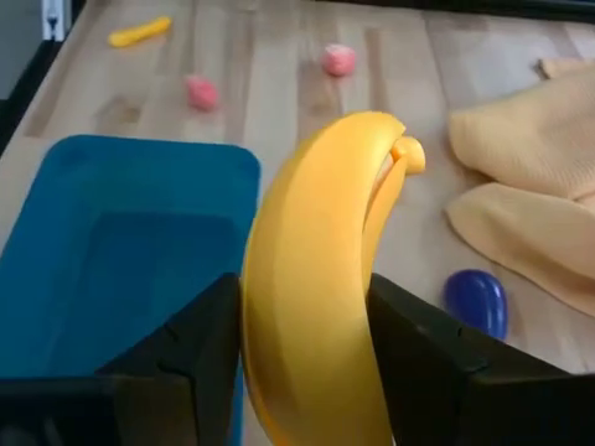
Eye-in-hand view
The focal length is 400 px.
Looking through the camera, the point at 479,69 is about 41.9 centimeters away.
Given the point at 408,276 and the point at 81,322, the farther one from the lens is the point at 408,276.
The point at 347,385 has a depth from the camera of 8.5 centimeters.
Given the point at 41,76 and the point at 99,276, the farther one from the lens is the point at 41,76.
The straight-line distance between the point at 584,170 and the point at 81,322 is 35.7 centimeters.
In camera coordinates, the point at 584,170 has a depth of 30.0 centimeters.
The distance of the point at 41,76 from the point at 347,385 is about 39.8 centimeters.
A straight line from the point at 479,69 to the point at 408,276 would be 25.8 centimeters long.
